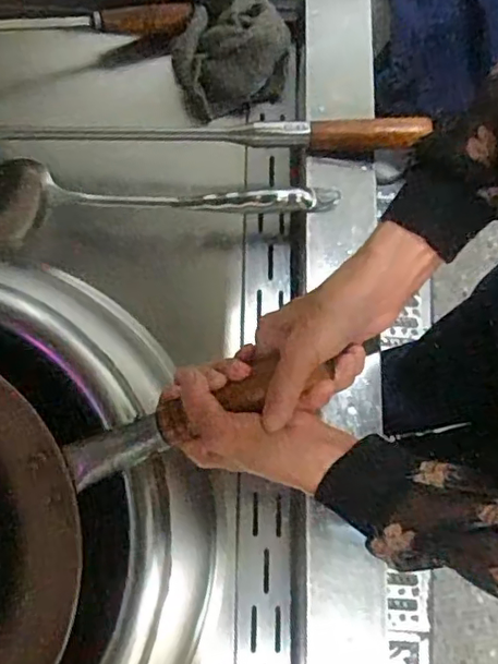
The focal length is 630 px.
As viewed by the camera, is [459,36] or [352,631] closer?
[459,36]

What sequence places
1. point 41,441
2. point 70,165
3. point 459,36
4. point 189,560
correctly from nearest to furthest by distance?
point 41,441
point 189,560
point 70,165
point 459,36

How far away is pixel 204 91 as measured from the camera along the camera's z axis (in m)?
0.661

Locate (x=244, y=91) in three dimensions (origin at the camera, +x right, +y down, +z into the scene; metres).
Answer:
(-0.005, -0.253, 0.673)

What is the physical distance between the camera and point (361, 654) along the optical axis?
1.252 metres

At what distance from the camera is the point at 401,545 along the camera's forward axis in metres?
0.401

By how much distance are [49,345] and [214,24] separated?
37.4 cm

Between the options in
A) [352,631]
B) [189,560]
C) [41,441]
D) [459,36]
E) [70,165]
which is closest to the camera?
[41,441]

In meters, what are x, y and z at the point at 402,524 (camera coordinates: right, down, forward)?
(0.098, 0.124, 0.407)

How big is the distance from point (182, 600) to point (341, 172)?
424 millimetres

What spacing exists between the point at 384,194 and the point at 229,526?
330 millimetres

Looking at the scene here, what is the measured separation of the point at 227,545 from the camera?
1.876ft

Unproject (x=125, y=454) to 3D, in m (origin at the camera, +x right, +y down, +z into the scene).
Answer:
(-0.094, 0.094, 0.477)

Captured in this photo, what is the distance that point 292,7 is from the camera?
679mm

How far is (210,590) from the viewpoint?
55.6 cm

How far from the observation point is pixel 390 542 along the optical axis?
1.331ft

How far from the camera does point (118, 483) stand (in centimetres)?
49.8

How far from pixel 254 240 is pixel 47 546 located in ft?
1.154

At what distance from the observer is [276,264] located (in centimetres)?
64.2

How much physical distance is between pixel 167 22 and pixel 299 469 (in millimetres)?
511

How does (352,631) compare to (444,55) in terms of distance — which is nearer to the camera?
(444,55)

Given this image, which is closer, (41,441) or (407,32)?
(41,441)

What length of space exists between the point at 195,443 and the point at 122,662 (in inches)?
7.14
